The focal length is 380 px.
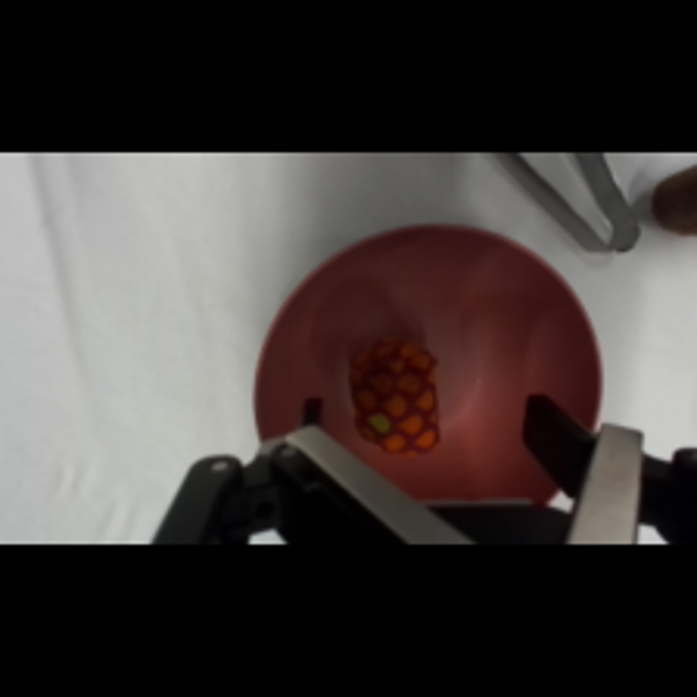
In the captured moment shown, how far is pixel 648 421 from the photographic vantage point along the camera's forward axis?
0.259 metres

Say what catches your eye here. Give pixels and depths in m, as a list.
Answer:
- pink bowl (514,297): 0.206 m

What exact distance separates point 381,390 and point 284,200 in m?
0.126

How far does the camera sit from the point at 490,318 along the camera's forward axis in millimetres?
230

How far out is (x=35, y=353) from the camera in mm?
241

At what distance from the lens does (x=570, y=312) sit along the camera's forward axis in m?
0.187

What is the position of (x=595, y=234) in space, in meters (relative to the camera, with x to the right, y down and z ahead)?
(0.143, -0.069, 0.219)

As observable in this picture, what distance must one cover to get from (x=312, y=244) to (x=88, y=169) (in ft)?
0.444

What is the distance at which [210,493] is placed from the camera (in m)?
0.090

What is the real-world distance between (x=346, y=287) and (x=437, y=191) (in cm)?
7.9

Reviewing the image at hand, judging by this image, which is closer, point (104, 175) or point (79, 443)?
point (104, 175)

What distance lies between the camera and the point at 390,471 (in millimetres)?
248

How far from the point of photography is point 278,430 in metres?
0.199

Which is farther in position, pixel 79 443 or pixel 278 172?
pixel 79 443

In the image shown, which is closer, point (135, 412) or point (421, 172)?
point (421, 172)

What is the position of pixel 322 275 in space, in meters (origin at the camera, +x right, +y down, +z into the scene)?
(-0.013, -0.037, 0.180)

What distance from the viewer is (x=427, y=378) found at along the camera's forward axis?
0.199 meters

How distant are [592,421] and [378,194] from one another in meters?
0.172
